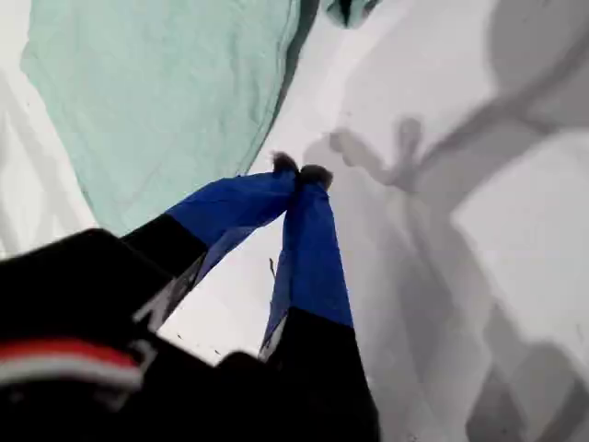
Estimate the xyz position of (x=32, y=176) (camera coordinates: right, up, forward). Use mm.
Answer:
(-227, 39, 399)

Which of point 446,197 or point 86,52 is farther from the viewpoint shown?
point 86,52

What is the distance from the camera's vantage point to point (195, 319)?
282 mm

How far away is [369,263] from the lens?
0.196 m

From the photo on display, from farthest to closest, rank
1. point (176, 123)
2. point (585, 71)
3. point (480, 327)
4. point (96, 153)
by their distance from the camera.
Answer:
point (96, 153)
point (176, 123)
point (480, 327)
point (585, 71)

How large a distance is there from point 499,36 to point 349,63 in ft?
0.191

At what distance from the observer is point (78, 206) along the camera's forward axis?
35.5cm

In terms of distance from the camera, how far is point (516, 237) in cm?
15.8

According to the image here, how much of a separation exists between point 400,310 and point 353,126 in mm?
80

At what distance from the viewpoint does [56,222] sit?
0.384 metres

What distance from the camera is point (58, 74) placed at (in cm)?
33.6

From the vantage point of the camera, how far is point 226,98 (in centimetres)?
22.4

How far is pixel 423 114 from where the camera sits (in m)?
0.172

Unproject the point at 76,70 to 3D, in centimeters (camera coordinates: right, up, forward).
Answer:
(-15.0, 10.5, 31.8)

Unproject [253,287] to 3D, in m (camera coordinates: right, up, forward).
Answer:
(-0.021, -0.036, 0.245)

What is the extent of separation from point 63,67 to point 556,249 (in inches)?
13.06

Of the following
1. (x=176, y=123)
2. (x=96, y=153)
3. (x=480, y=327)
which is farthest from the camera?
(x=96, y=153)

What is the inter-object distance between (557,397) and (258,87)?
0.173 meters

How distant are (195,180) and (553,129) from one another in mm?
178

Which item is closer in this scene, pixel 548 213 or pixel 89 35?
pixel 548 213

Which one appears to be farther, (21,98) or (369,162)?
(21,98)

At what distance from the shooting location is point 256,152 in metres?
0.226
